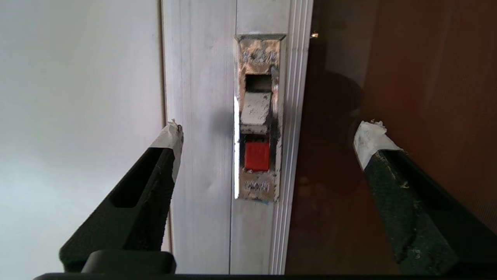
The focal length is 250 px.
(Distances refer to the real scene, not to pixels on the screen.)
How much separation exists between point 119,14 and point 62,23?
86 mm

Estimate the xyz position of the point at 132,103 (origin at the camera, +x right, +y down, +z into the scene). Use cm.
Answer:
(-17.2, -5.5, 36.5)

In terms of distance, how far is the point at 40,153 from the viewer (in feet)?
1.319

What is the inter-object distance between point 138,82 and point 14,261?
426 millimetres

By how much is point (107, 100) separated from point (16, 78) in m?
0.146

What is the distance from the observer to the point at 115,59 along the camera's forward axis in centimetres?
35.1

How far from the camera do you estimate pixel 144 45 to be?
0.343 metres

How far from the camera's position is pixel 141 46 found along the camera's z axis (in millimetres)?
343

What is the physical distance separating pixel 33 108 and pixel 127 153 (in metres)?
0.163

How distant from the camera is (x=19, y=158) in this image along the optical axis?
1.342 feet

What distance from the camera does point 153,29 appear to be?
33.5 cm

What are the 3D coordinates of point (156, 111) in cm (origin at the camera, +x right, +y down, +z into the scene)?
(-13.6, -4.3, 36.5)

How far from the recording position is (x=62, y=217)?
42.5 centimetres

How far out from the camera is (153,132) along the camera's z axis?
372 millimetres

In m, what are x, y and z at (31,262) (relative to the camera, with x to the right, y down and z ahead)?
(-0.401, 0.225, 0.457)

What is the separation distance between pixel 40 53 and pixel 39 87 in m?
0.050

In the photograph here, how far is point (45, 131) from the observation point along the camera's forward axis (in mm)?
391

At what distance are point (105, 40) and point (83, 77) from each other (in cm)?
6.6
